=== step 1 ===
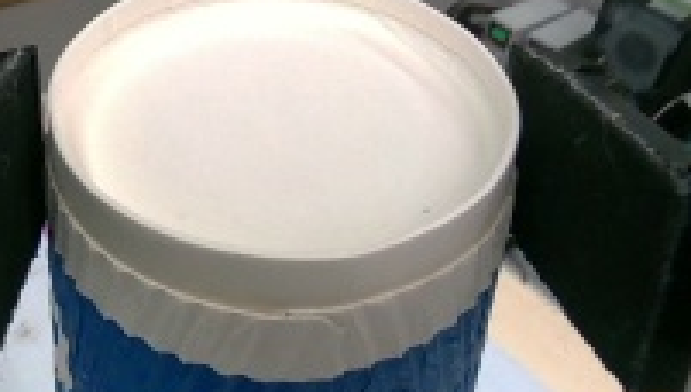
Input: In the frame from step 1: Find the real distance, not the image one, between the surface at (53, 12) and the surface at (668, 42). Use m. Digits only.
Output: 1.49
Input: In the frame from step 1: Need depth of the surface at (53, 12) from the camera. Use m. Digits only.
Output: 1.95
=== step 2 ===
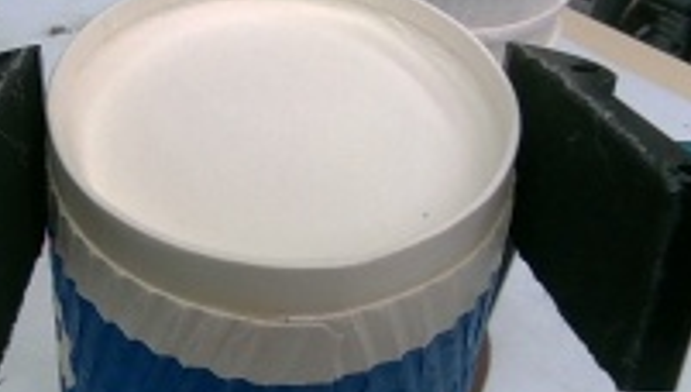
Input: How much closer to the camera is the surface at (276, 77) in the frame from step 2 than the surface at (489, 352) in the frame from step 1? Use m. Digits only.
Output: 0.45
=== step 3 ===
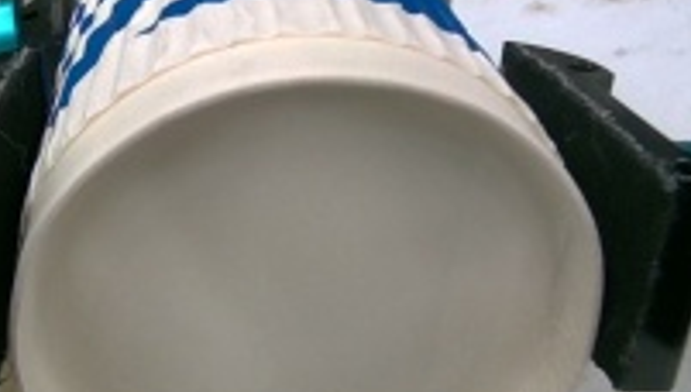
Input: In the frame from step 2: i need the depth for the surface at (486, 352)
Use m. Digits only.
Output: 0.33
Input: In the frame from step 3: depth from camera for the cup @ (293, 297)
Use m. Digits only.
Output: 0.08
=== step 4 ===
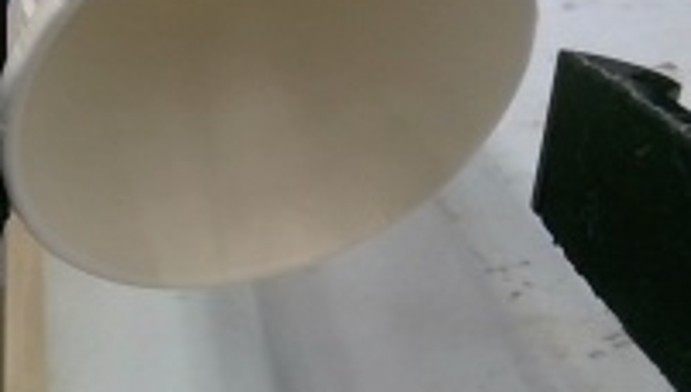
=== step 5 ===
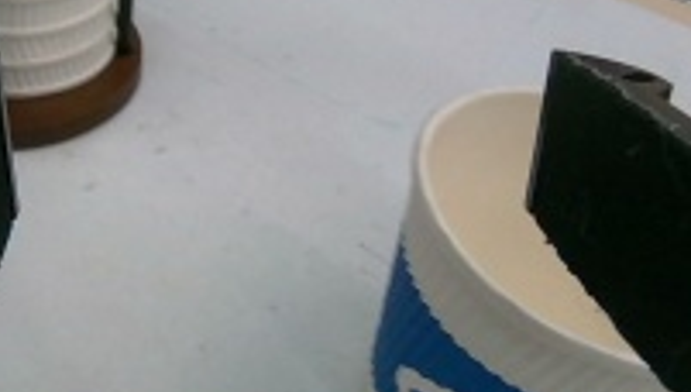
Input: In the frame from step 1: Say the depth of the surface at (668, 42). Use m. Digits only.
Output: 1.51
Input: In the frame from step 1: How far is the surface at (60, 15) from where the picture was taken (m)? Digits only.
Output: 1.94
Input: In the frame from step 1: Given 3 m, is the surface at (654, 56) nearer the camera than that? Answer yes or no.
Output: Yes.
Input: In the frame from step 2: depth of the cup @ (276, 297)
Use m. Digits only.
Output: 0.07
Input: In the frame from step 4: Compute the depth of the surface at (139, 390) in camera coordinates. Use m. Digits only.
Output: 0.22
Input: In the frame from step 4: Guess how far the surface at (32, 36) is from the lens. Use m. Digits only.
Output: 0.09
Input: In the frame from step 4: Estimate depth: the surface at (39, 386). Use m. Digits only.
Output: 0.22
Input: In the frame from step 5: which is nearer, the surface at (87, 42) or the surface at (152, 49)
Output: surface at (87, 42)
